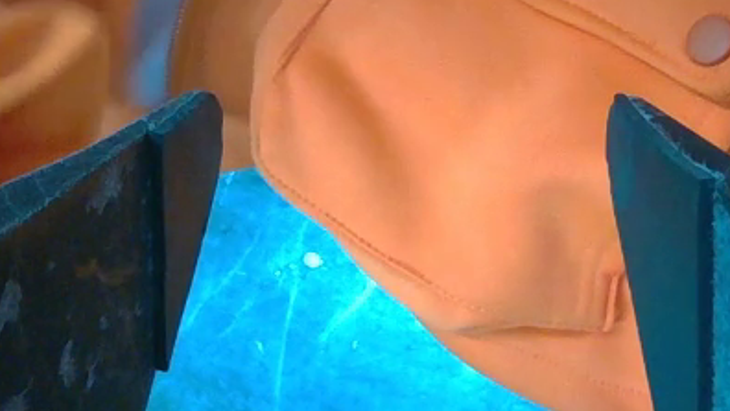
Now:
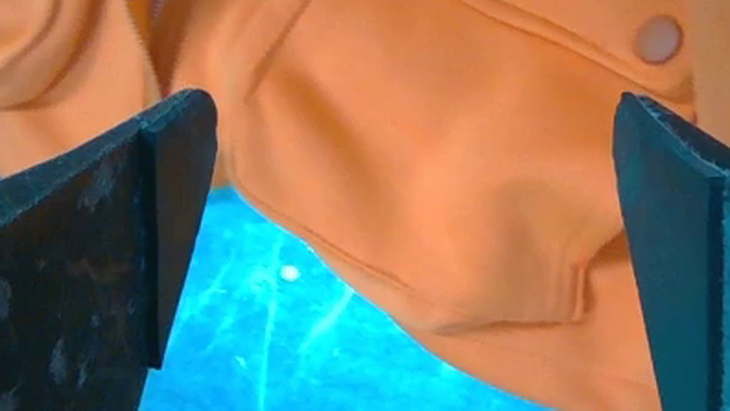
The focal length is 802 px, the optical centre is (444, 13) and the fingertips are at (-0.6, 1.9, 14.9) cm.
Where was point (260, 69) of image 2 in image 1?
[291, 48]
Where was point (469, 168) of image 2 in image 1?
[502, 165]
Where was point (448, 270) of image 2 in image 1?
[474, 269]
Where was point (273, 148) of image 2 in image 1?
[299, 131]
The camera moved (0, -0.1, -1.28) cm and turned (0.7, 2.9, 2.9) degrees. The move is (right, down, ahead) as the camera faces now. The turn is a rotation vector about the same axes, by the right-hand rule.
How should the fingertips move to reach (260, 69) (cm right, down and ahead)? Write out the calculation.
Match in image 1: (291, 48)
Lens distortion: small
With the camera's turn undone = (291, 48) rotated by (-0.7, -2.9, -2.9) degrees = (251, 67)
Shift in x = 251 - 260 = -9 px, too small to triangulate
Depth ≈ 29.8 cm
Right of the camera = (x - centre x) * depth / focal length = (260 - 444) * 29.8 / 802 = -6.8 cm
Down from the camera = (y - centre y) * depth / focal length = (69 - 13) * 29.8 / 802 = 2.1 cm
Offset = (right, down, depth) - fingertips = (-6.8, 2.1, 29.8) - (-0.6, 1.9, 14.9) = (-6.2, 0.2, 14.9) cm
Between the fingers? no
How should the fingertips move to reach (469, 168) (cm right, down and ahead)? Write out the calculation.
Match in image 1: (502, 165)
Lens distortion: small
With the camera's turn undone = (502, 165) rotated by (-0.7, -2.9, -2.9) degrees = (469, 173)
Shift in y = 173 - 168 = 5 px, too small to triangulate
Depth ≈ 27.4 cm
Right of the camera = (x - centre x) * depth / focal length = (469 - 444) * 27.4 / 802 = 0.9 cm
Down from the camera = (y - centre y) * depth / focal length = (168 - 13) * 27.4 / 802 = 5.3 cm
Offset = (right, down, depth) - fingertips = (0.9, 5.3, 27.4) - (-0.6, 1.9, 14.9) = (1.5, 3.4, 12.5) cm
Between the fingers? no
